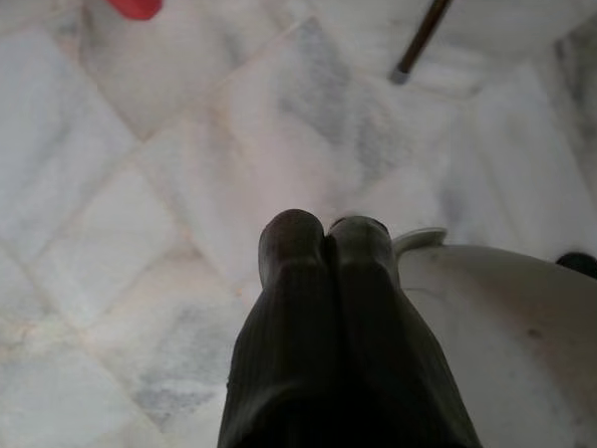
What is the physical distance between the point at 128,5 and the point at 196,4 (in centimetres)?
10.0

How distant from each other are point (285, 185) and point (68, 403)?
522 millimetres

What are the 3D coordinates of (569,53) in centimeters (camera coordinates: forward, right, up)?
(62.2, 41.2, 25.9)

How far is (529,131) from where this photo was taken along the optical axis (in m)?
0.627

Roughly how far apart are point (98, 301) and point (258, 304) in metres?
0.691

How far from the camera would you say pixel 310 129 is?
2.087 feet

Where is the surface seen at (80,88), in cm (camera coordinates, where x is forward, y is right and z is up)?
(64.9, -35.4, 21.9)

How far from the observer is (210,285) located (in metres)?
0.655

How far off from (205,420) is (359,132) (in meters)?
0.533

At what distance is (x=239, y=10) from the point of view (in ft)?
2.072

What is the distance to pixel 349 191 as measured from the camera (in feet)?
2.095

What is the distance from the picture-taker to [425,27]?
1.706ft

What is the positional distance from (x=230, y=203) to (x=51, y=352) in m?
0.399

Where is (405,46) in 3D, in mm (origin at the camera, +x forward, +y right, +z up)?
(625, 164, 272)

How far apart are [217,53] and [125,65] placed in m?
0.149

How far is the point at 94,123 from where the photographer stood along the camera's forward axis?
0.650 metres

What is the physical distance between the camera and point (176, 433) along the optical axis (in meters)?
0.673

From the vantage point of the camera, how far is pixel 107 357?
0.673 metres
